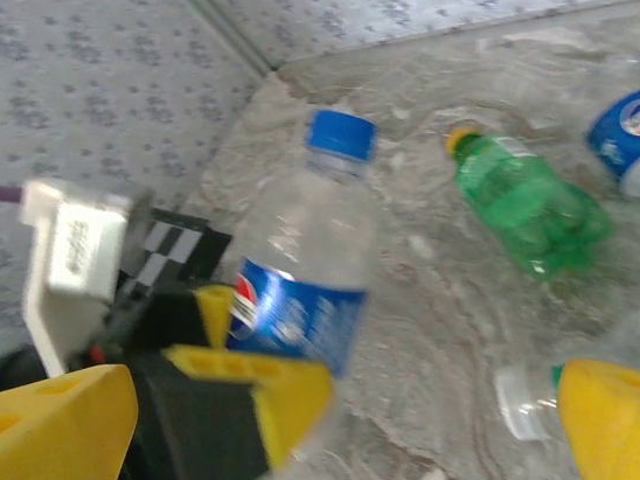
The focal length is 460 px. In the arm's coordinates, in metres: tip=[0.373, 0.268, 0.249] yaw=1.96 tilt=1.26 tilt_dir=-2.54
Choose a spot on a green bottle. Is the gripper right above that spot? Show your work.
Green bottle: at (522, 206)
Going straight down, the gripper lands: below the picture
Error right in the picture: about 0.029 m
Error up in the picture: about 0.159 m
Picture right, in the arm's axes = (cos(yaw), sin(yaw)) = (cos(1.96), sin(1.96)) = (-0.379, 0.925)
Picture up, in the arm's axes = (-sin(yaw), cos(yaw)) = (-0.925, -0.379)
Move = error right * picture right + error up * picture up = 0.029 * (-0.379, 0.925) + 0.159 * (-0.925, -0.379) = (-0.158, -0.033) m
Goal = tip + move = (0.373, 0.268) + (-0.158, -0.033) = (0.215, 0.235) m
Distance to move = sqrt((-0.158)^2 + (-0.033)^2) = 0.161 m
Lined up (within 0.02 m)? 0.161 >= 0.02, so no
